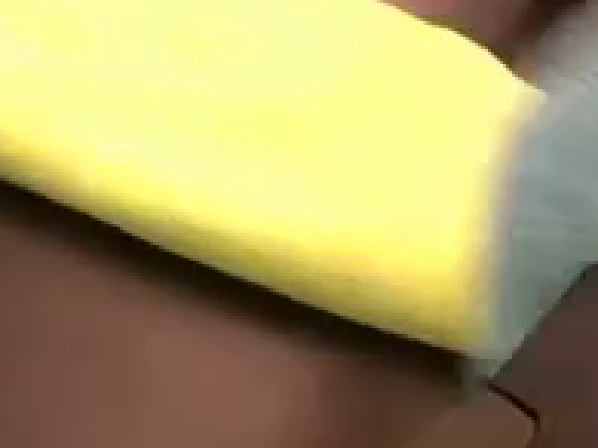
Need depth of point (510, 69) from the camera. Give it in millimetres. Digits only. Answer: 451
Which is further into the scene, point (69, 394) or point (44, 102)? Answer: point (44, 102)
Checking: how far is point (207, 265) from my camera right now, in millimetres? Digits only. Answer: 304
Compute the norm of the vector from point (207, 265) to point (262, 320). Give it in millimetres. Digits only. Answer: 24
Distance, point (69, 394) to point (538, 412), in millimetres? Digits only. Answer: 207
